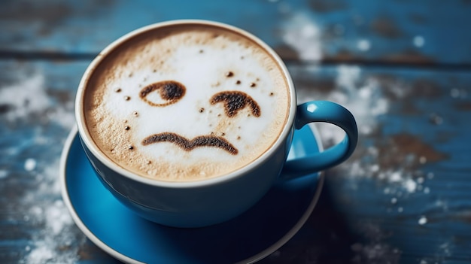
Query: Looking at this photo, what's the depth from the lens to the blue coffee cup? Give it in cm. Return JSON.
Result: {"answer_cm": 31}
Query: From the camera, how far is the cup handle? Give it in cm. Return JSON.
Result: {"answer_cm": 35}
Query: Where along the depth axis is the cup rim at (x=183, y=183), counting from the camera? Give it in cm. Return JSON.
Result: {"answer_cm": 31}
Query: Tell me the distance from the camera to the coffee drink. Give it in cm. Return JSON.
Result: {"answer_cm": 34}
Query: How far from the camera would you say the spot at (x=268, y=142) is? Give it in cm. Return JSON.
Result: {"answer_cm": 33}
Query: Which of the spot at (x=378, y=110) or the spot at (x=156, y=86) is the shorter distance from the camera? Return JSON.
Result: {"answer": "spot at (x=156, y=86)"}
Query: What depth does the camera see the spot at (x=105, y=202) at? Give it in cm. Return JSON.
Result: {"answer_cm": 36}
